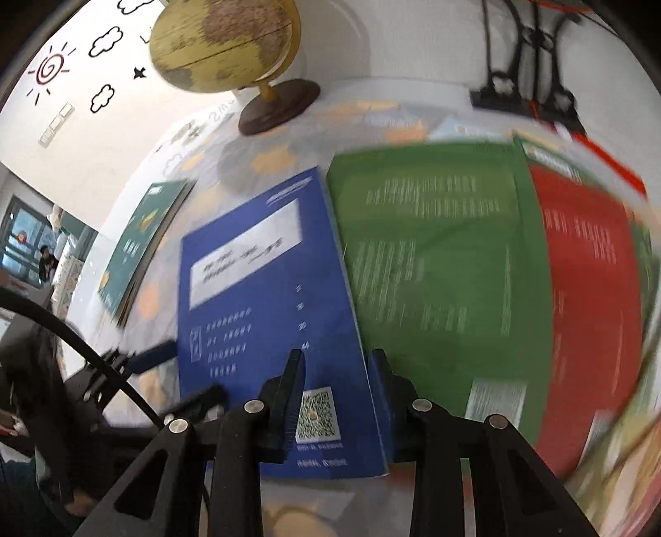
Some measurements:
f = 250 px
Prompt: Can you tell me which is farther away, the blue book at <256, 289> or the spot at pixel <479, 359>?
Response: The blue book at <256, 289>.

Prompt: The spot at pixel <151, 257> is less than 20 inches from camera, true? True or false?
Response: True.

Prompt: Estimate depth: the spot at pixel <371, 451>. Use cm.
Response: 11.6 centimeters.

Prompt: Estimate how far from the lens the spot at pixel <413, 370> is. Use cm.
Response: 12.2 centimeters.

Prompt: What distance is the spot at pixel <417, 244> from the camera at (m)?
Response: 0.142 meters.

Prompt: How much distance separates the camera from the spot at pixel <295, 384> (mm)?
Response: 101 millimeters.

